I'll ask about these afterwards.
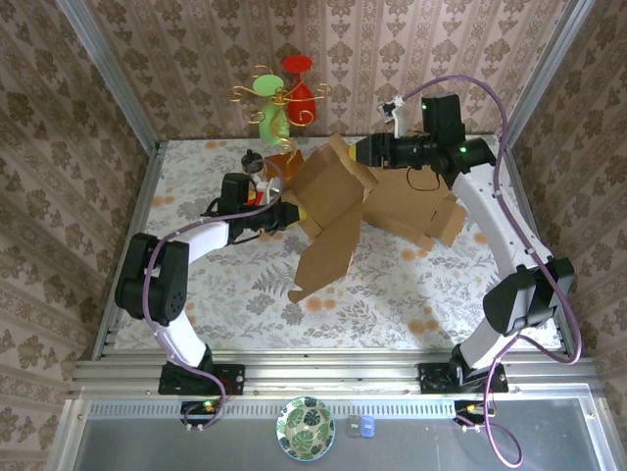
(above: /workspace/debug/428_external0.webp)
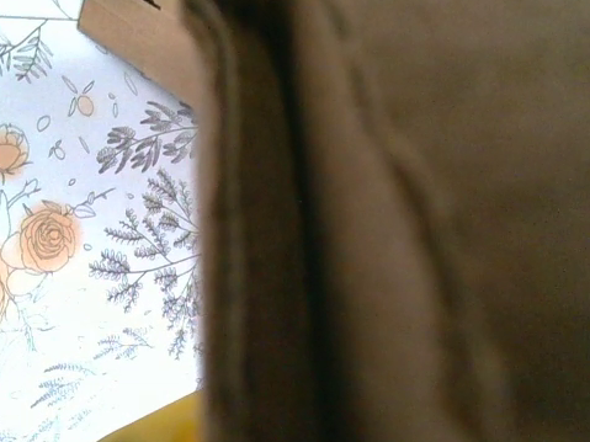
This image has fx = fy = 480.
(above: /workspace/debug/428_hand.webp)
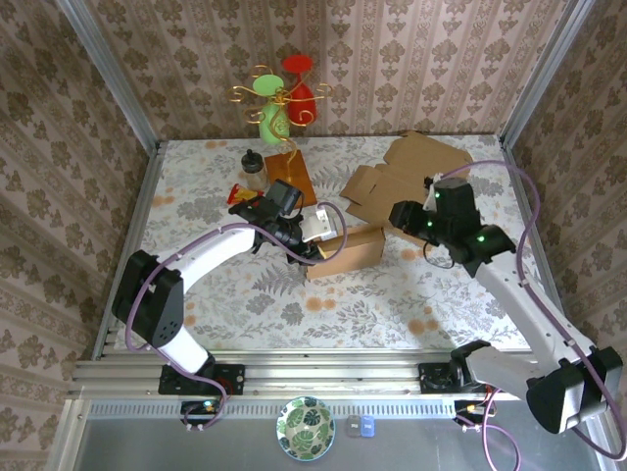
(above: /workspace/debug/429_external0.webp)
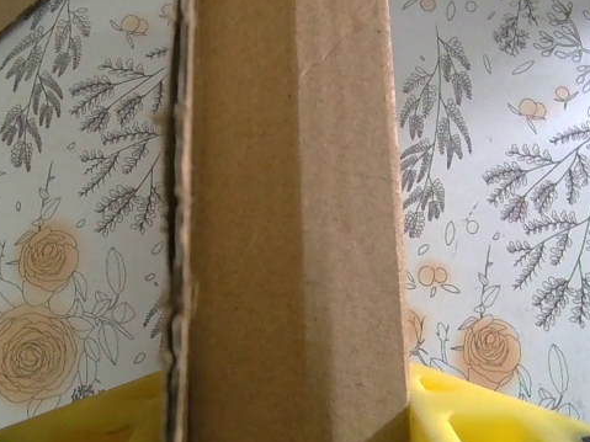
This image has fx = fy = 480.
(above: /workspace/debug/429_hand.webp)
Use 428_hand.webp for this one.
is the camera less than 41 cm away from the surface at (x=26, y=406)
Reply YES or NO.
YES.
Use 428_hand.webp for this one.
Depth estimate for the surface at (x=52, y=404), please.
19.3 cm.
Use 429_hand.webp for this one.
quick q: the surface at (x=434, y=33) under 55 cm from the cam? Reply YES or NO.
YES.
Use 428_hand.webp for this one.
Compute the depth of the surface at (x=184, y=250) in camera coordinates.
27.8 cm.
